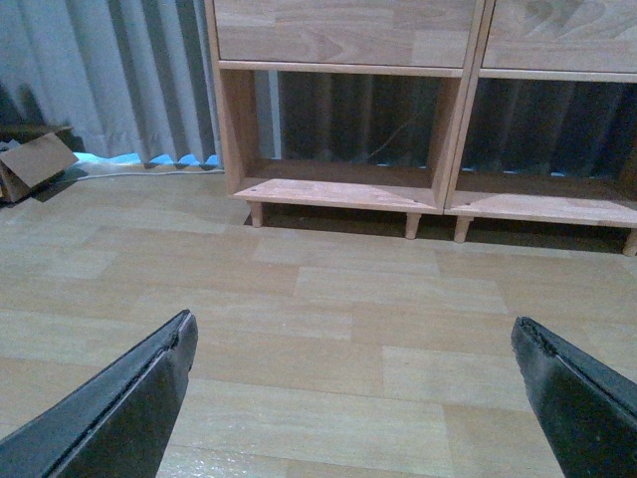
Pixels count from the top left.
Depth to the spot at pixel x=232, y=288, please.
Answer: 94.9 centimeters
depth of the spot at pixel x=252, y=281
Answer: 97.3 centimeters
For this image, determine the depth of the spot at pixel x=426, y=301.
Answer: 92.4 centimeters
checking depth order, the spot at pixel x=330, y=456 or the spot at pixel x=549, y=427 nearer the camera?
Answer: The spot at pixel x=549, y=427
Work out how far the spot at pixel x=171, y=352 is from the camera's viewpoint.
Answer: 8.5 centimeters
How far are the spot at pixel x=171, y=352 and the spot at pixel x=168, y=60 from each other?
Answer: 140.1 centimeters
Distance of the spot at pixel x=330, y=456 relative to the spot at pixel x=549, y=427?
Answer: 60.2 centimeters
